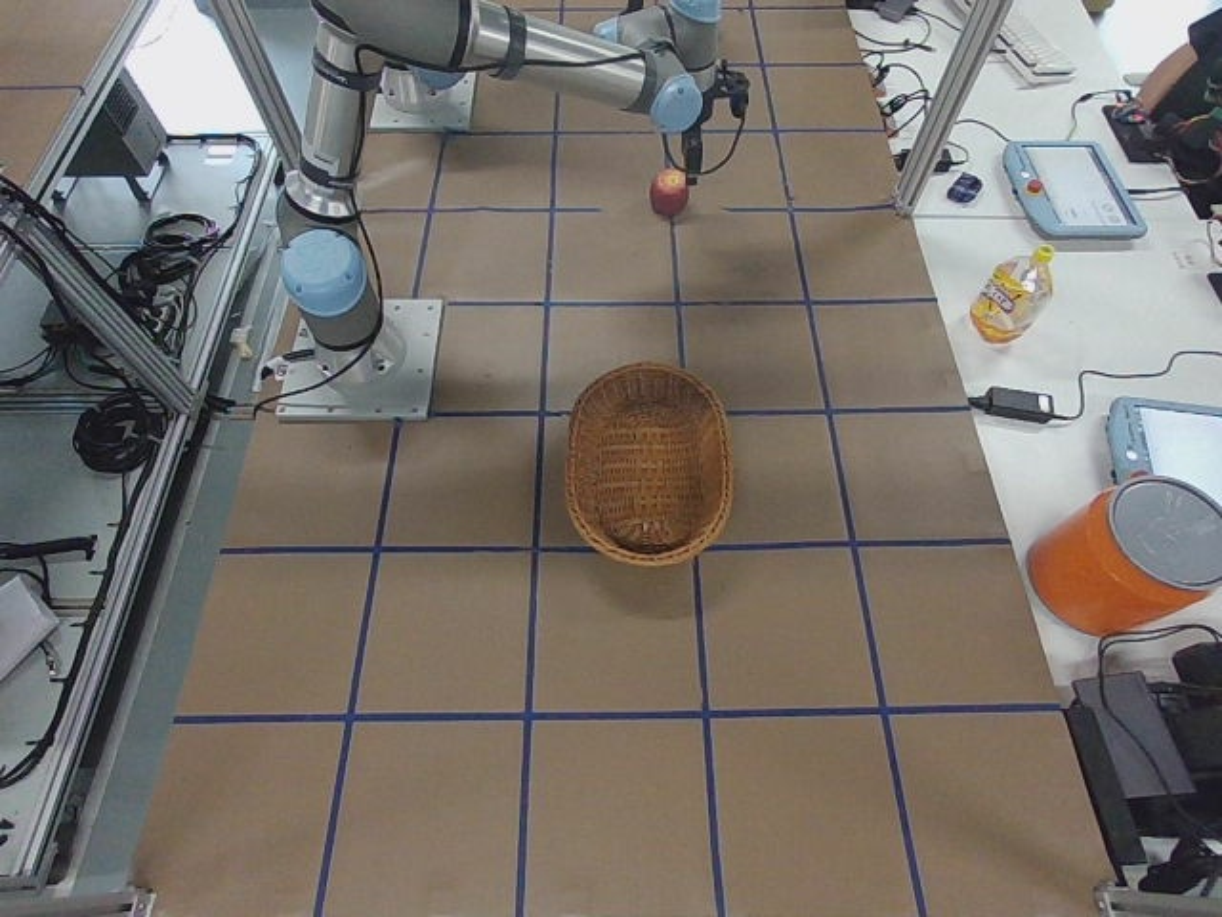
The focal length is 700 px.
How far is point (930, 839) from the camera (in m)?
0.866
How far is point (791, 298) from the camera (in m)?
1.303
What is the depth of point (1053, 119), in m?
1.669
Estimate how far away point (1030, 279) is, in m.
1.239
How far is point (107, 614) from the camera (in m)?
1.690
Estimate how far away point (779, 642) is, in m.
0.987
